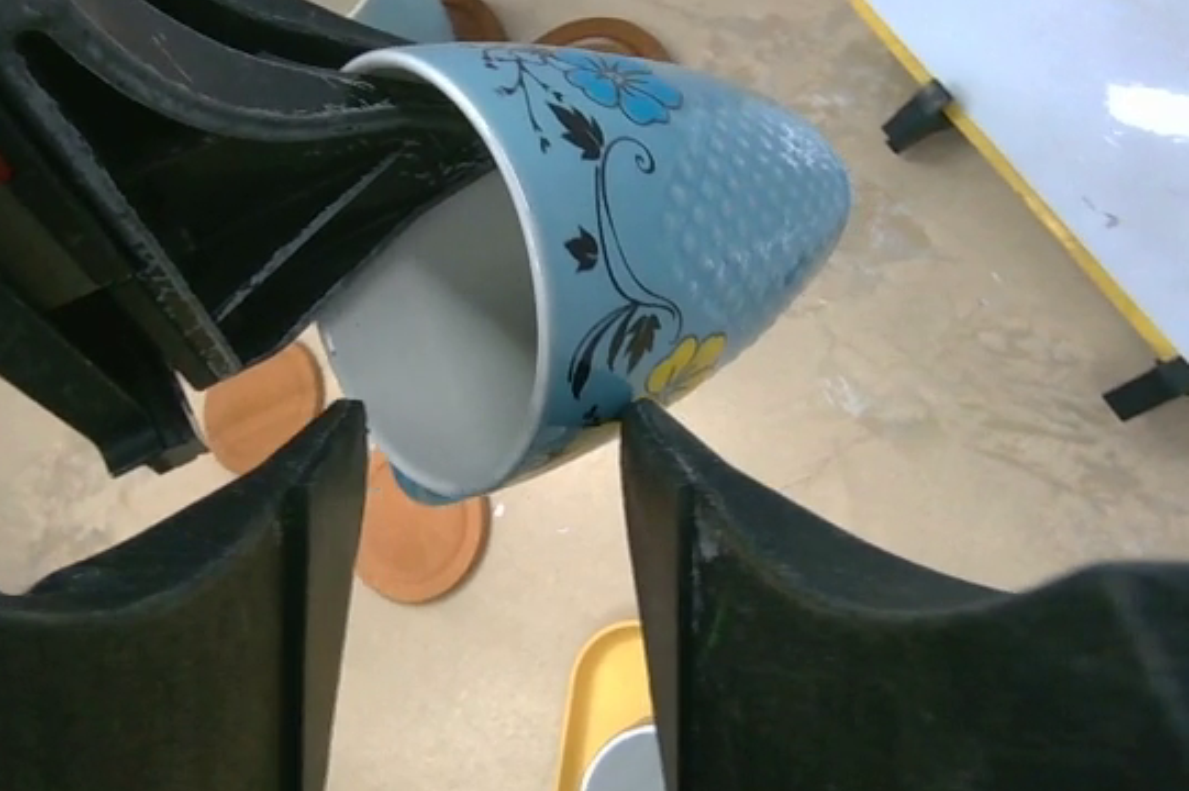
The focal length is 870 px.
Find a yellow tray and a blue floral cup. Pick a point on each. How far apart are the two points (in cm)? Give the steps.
Yellow tray: pixel (609, 695), depth ≈ 40.8 cm
Blue floral cup: pixel (658, 207), depth ≈ 13.9 cm
Offset in the image plane ≈ 19.7 cm
Depth offset = 40.8 - 13.9 = 26.9 cm
Total distance = sqrt(offset in the image plane^2 + depth offset^2) = sqrt(19.7^2 + 26.9^2) = 33.3 cm
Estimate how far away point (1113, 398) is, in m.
0.331
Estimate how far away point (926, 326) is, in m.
0.389
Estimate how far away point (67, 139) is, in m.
0.098
